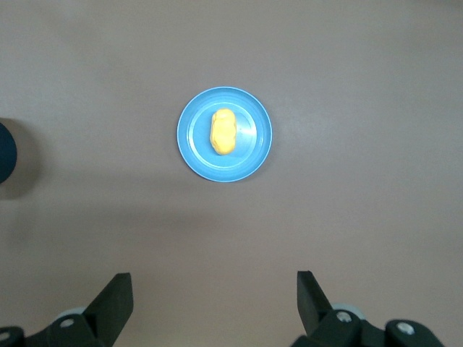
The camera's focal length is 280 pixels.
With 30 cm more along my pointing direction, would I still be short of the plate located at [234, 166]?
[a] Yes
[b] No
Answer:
a
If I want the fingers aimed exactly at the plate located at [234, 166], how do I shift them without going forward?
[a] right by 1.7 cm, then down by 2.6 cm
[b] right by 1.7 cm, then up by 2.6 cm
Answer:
b
